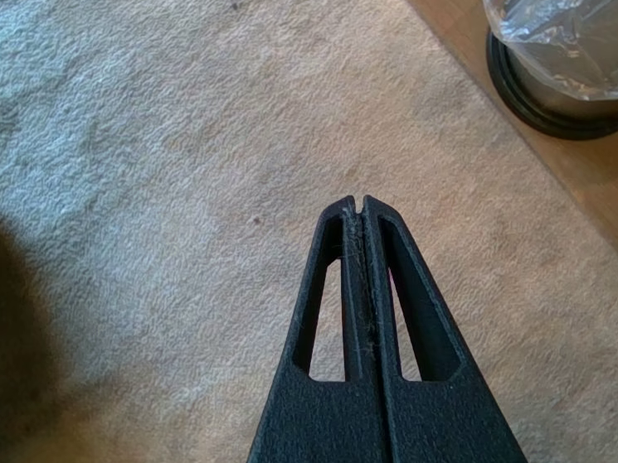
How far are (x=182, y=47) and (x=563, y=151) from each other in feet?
1.668

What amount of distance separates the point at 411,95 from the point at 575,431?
461mm

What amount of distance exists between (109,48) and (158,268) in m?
0.294

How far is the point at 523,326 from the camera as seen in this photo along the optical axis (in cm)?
66.3

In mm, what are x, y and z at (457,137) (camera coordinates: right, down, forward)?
(188, -120, 695)

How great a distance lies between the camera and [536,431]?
2.115 feet

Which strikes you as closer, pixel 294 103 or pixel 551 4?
pixel 551 4

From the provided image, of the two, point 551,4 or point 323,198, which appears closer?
point 551,4

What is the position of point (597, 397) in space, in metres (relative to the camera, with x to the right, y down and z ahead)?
(0.350, 0.202, 0.653)

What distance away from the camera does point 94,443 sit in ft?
2.090

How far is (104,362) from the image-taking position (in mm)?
650

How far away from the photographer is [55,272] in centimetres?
66.4

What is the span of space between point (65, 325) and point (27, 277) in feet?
0.248

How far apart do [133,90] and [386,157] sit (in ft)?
1.095

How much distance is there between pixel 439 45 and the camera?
28.07 inches

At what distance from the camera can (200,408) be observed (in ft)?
2.114

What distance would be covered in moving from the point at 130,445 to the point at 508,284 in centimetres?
49.6

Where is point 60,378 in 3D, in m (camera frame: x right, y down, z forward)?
(-0.298, 0.178, 0.647)

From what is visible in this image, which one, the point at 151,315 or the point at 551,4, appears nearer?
the point at 551,4

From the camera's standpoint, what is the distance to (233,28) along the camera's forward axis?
71.2 centimetres

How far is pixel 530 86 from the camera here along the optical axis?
0.666 metres
